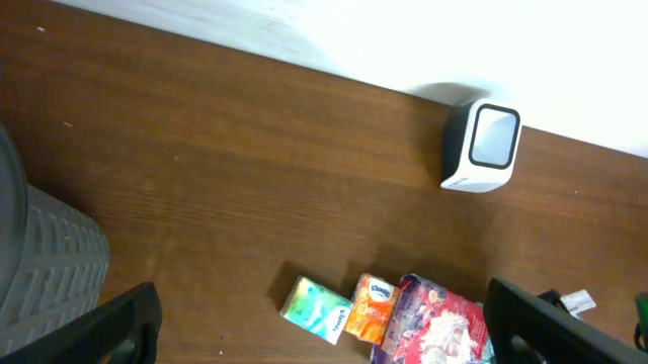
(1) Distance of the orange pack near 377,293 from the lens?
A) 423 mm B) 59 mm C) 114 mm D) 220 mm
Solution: A
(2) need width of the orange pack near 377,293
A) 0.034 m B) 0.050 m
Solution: B
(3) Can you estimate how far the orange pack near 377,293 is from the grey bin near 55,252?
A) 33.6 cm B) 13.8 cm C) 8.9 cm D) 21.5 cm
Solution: A
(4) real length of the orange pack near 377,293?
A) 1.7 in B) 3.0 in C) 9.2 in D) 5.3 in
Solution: B
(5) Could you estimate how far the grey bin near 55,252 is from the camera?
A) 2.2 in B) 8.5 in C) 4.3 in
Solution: B
